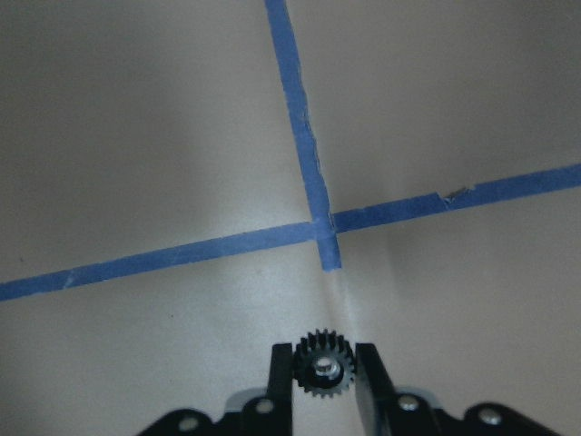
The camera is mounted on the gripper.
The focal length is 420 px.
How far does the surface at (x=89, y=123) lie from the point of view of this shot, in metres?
0.207 metres
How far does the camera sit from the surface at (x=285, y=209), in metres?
0.203 metres
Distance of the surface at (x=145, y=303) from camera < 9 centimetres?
No
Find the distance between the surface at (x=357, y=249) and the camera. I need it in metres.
0.203 metres
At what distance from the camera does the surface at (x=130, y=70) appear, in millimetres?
199 millimetres
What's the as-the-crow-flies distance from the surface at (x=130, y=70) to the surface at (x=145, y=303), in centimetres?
11.7 centimetres
